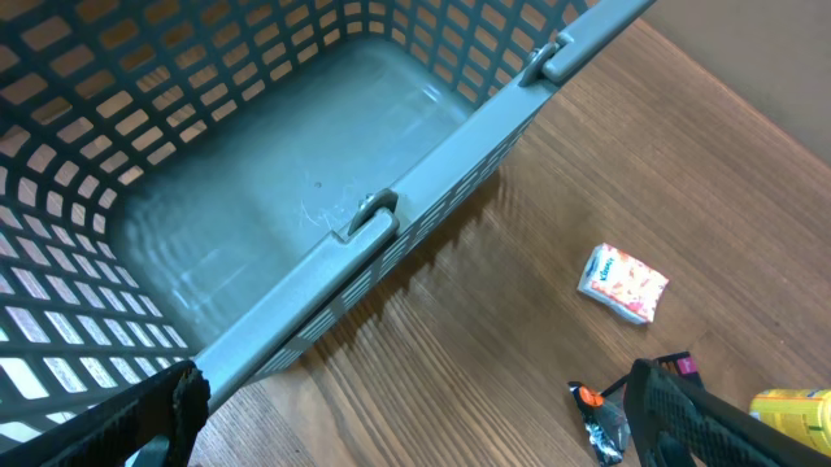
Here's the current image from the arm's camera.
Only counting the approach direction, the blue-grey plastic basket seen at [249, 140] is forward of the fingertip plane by 35.7 cm.
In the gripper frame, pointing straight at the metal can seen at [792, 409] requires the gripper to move down.
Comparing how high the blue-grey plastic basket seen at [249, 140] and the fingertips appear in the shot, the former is higher.
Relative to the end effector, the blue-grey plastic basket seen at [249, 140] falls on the left.
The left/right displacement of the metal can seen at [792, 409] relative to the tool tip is 32.1 cm to the right.
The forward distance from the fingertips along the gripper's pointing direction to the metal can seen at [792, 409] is 18.4 cm.
